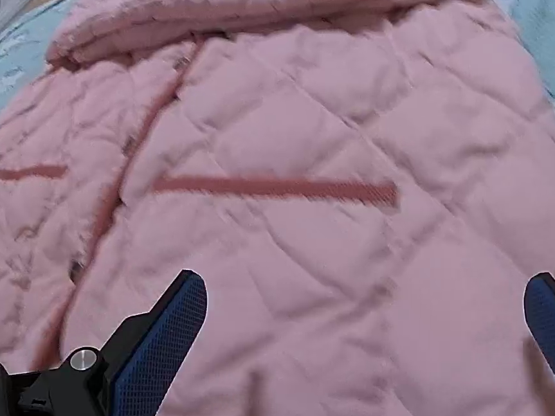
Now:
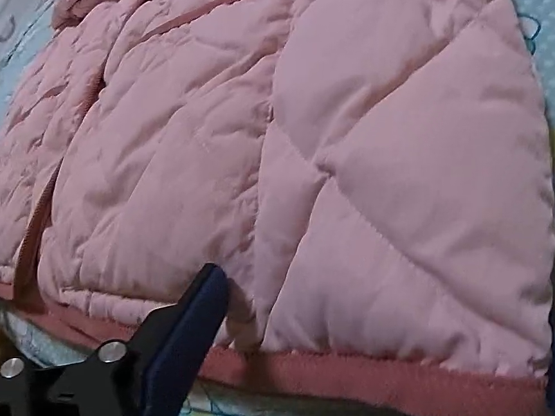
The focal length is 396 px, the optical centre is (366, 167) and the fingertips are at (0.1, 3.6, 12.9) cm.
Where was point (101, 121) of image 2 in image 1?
[137, 281]
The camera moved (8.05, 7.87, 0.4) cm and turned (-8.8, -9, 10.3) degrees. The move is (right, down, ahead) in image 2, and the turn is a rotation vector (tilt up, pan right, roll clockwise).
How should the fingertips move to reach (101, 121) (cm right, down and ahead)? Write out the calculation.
Same point in image 1: (137, 281)
Lens distortion: too large to triangulate
Depth ≈ 20.2 cm
Right of the camera ≈ -16.3 cm
Down from the camera ≈ -2.8 cm
Offset = (right, down, depth) - fingertips = (-16.3, -2.8, 20.2) - (0.1, 3.6, 12.9) = (-16.4, -6.4, 7.3) cm
Between the fingers? no
